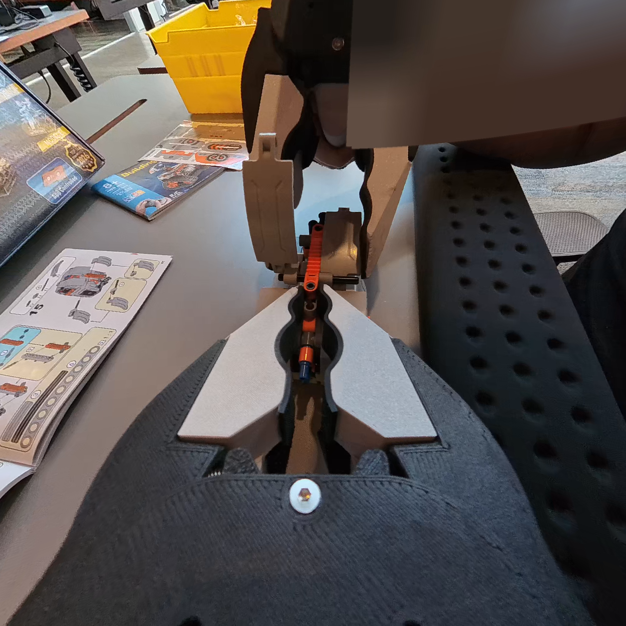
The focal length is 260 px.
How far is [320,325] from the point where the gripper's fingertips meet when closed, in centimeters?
2.3

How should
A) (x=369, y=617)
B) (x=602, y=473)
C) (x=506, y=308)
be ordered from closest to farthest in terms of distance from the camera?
(x=369, y=617)
(x=602, y=473)
(x=506, y=308)

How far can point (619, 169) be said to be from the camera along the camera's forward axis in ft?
4.574

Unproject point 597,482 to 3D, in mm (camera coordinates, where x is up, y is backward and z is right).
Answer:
(-80, -124, 134)

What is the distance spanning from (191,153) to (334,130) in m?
0.295

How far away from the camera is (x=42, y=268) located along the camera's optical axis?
266 mm

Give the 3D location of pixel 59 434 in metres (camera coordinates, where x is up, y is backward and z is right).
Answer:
(-0.080, -0.174, -0.168)

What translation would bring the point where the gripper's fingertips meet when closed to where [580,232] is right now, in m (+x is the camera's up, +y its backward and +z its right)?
(0.100, -0.222, 0.382)

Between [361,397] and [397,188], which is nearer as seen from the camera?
[361,397]

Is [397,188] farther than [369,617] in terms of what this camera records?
Yes

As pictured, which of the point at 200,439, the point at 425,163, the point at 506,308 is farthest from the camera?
the point at 425,163

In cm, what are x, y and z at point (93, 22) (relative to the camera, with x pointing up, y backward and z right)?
(446.2, -404.1, -337.4)

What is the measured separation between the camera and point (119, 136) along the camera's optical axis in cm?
43.3

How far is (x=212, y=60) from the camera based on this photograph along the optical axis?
1.278ft

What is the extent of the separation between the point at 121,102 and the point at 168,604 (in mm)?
766

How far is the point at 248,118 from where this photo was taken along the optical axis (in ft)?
0.471

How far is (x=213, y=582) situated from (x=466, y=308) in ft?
0.637

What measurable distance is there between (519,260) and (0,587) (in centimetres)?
37.0

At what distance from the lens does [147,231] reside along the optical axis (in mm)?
287

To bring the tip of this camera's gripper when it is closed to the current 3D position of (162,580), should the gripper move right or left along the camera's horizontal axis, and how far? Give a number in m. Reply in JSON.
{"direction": "left", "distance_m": 0.023}

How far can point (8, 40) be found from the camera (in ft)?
3.913

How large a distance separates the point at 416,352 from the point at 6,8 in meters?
2.533

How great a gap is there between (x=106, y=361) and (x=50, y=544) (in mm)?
107

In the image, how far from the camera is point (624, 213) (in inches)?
8.56

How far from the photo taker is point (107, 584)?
0.040 m

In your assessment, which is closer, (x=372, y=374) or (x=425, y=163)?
(x=372, y=374)

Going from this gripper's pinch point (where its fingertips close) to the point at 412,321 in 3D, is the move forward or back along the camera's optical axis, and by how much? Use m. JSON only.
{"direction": "forward", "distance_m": 0.050}
